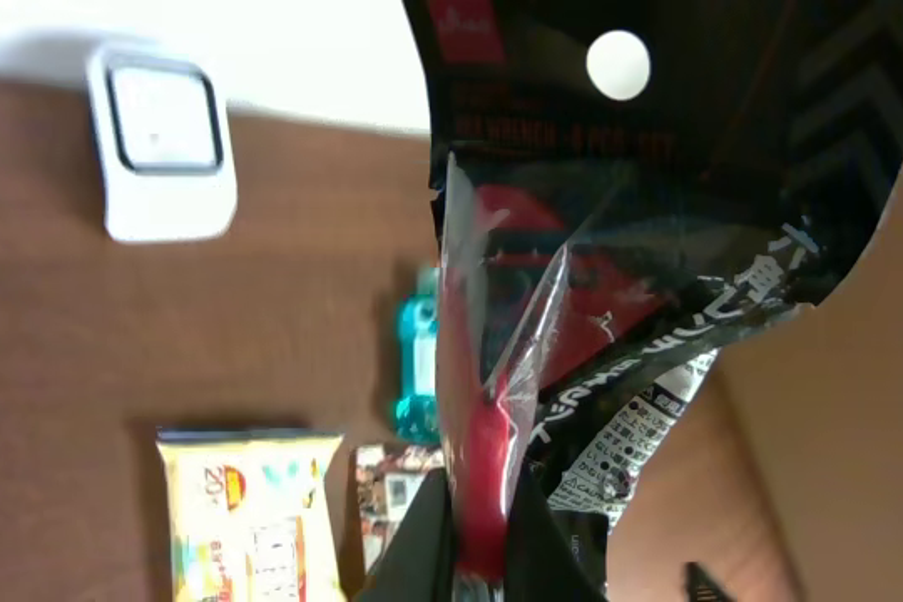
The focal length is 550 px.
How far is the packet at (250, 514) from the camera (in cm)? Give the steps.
True size ≈ 10.6 cm
Opposite edges: (171, 517), (326, 513)
Apparent size = √((326 - 171)² + (517 - 513)²) = 155 px
Depth = focal length · true size / apparent size = 550 · 10.6 / 155 = 37.6 cm
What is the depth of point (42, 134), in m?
0.420
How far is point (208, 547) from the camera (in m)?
0.364
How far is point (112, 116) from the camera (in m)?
0.380
